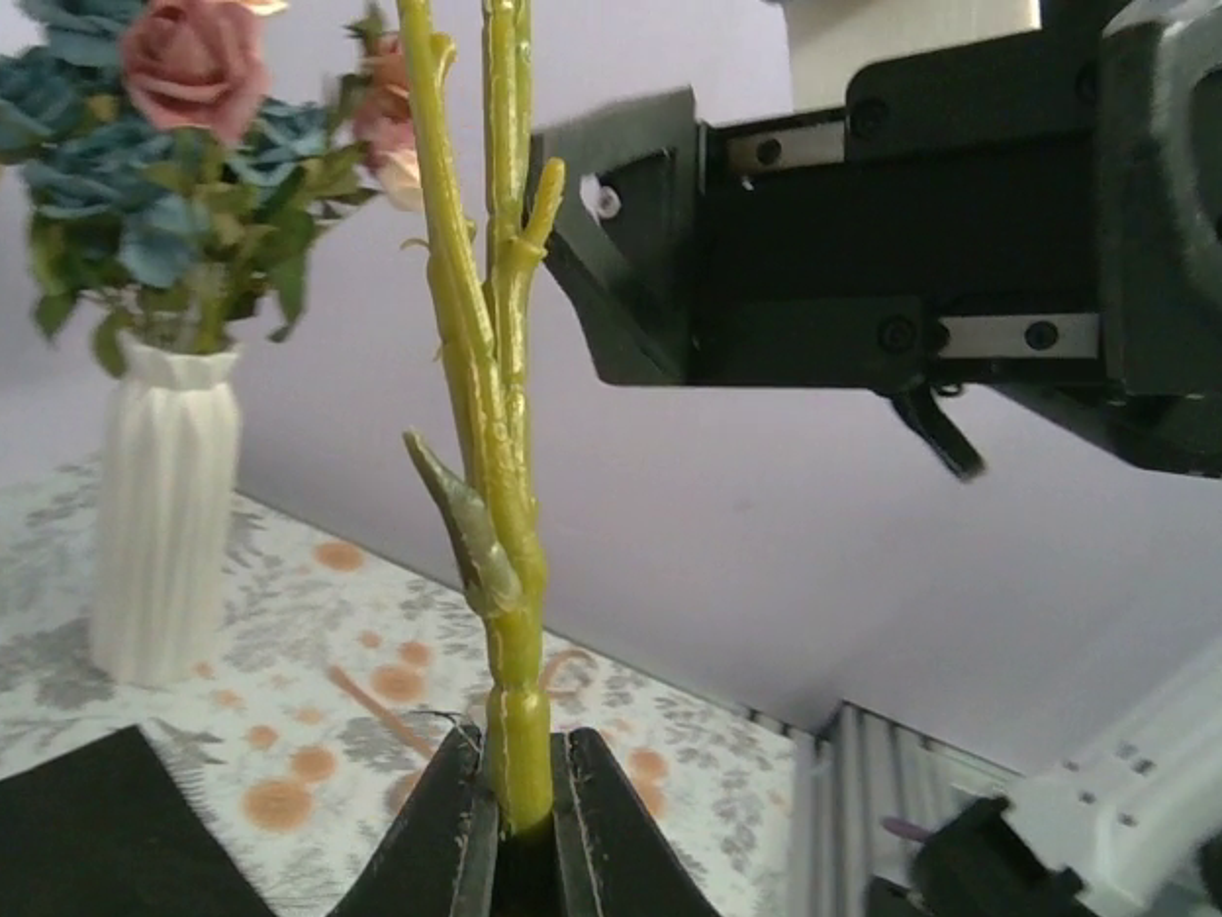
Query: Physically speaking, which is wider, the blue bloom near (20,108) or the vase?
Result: the vase
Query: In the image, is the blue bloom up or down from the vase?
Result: up
